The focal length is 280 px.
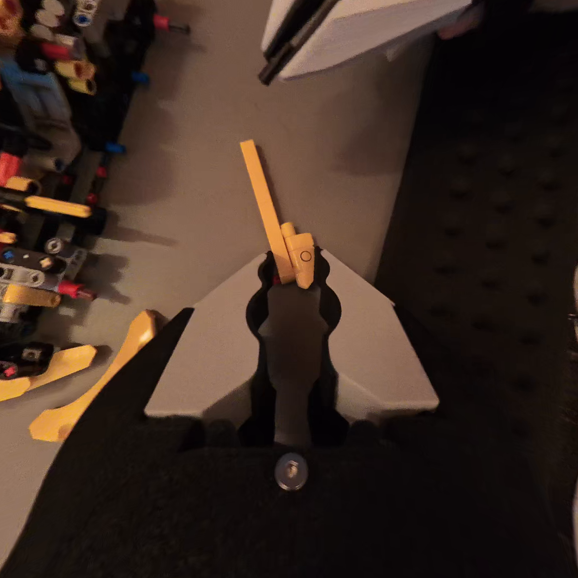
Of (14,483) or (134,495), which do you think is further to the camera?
(14,483)

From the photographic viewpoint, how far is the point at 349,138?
0.168 m

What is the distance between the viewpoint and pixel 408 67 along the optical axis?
175 mm

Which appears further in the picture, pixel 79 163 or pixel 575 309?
pixel 575 309

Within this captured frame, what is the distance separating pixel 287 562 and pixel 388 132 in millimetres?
199

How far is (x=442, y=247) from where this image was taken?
14.0 centimetres

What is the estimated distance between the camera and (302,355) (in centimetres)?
15.0

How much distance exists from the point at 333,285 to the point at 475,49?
7.15 inches

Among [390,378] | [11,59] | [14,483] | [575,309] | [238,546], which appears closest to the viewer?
[238,546]

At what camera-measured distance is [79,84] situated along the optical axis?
131mm

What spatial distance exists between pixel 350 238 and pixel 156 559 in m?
0.147

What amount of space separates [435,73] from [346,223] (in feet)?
0.361

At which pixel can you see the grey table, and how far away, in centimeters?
[217, 108], 16.8 centimeters

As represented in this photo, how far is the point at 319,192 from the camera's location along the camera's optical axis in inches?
6.40

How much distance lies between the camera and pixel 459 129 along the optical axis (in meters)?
0.150

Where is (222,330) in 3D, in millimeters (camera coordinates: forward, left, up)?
(86, 20, -12)

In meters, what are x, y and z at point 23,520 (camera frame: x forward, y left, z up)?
(0.137, 0.121, -0.106)

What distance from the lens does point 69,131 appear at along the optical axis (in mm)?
142
